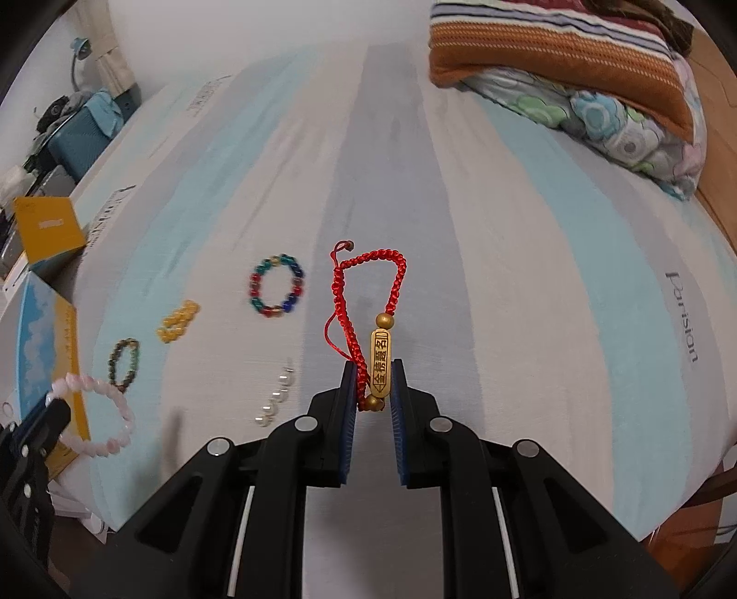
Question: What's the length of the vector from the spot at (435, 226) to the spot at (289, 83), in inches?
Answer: About 26.1in

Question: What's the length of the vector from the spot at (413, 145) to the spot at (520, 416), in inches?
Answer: About 15.8in

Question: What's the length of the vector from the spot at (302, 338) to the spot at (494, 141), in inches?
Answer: About 18.0in

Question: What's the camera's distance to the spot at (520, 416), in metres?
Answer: About 0.202m

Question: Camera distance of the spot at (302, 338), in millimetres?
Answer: About 241mm

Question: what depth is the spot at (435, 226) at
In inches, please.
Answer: About 12.0in

